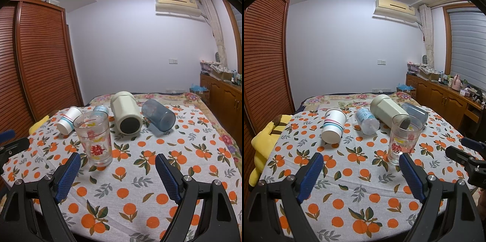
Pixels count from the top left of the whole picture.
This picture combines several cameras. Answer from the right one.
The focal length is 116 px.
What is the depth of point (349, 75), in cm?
198.1
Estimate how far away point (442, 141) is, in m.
0.308
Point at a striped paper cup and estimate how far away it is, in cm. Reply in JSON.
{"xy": [334, 128], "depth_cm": 28.9}
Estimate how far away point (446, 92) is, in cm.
121.1
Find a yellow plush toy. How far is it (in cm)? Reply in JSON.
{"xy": [264, 141], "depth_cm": 37.3}
